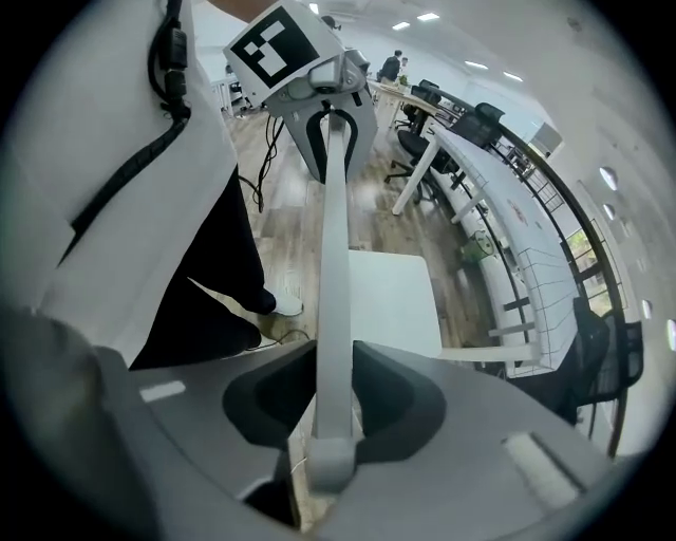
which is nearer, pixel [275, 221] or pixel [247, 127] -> pixel [275, 221]
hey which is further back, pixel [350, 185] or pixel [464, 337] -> pixel [350, 185]
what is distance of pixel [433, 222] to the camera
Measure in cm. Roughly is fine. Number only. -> 139
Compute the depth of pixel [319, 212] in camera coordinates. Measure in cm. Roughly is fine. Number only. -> 123
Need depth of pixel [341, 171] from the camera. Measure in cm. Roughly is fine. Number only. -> 13
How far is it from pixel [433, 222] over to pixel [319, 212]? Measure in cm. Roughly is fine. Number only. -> 109
